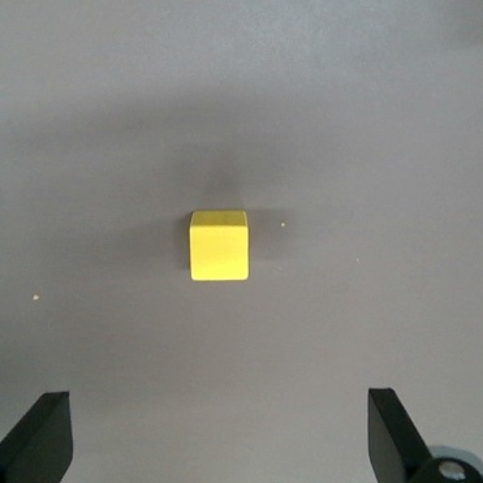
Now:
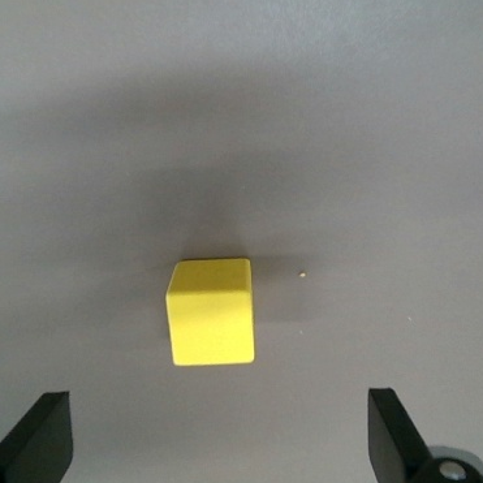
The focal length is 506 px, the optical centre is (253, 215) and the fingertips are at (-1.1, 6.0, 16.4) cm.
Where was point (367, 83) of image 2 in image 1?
[333, 90]
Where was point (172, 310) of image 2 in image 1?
[192, 238]
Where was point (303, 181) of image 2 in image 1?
[287, 157]
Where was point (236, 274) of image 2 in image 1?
[236, 217]
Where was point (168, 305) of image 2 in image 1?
[190, 234]
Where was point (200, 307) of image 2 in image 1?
[212, 236]
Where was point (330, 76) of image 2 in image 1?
[306, 84]
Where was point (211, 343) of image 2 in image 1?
[218, 263]
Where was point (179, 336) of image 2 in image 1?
[196, 257]
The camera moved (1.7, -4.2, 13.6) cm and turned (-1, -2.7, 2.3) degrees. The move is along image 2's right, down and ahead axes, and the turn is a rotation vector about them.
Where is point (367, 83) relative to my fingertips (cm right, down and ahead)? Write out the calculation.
Match in image 1: (333, 90)
Lens distortion: small, but the point shifts too little to triangulate reliably
Depth by eye ≈ 30.2 cm
Right of the camera = (x - centre x) · depth / focal length = (367 - 253) · 30.2 / 506 = 6.8 cm
Down from the camera = (y - centre y) · depth / focal length = (83 - 215) · 30.2 / 506 = -7.9 cm
From the fingertips = (right, down, depth) - fingertips = (6.8, -7.9, 30.2) - (-1.1, 6.0, 16.4) = (7.9, -13.9, 13.8) cm
Between the fingers? no
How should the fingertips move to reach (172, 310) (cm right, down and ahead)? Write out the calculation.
Match in image 1: (192, 238)
Lens distortion: small
With the camera's turn undone = (192, 238) rotated by (1, 2.7, -2.3) degrees = (217, 231)
Disparity in y = 231 - 310 = -79 px
Pixels from centre = 231 - 215 = 16 px
Depth = (focal length · move down - pixels from centre · move ahead) / disparity = (506 · (-4.2) - 16 · 13.6) / (-79) = (-2125.2 - 217.6) / (-79) = -2342.8 / (-79) = 29.7 cm
Right of the camera = (x - centre x) · depth / focal length = (172 - 253) · 29.7 / 506 = -4.8 cm
Down from the camera = (y - centre y) · depth / focal length = (310 - 215) · 29.7 / 506 = 5.6 cm
From the fingertips = (right, down, depth) - fingertips = (-4.8, 5.6, 29.7) - (-1.1, 6.0, 16.4) = (-3.7, -0.4, 13.3) cm
Between the fingers? no
